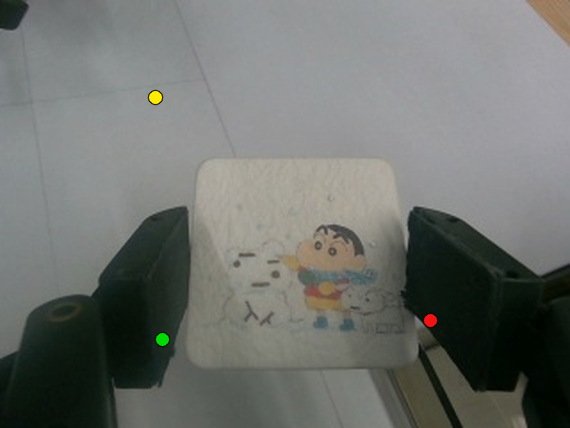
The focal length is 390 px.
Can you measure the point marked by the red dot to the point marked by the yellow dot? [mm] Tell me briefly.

Straight line: 183 millimetres.

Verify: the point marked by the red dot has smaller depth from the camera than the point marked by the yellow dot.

Yep

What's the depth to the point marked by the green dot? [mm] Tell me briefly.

71 millimetres.

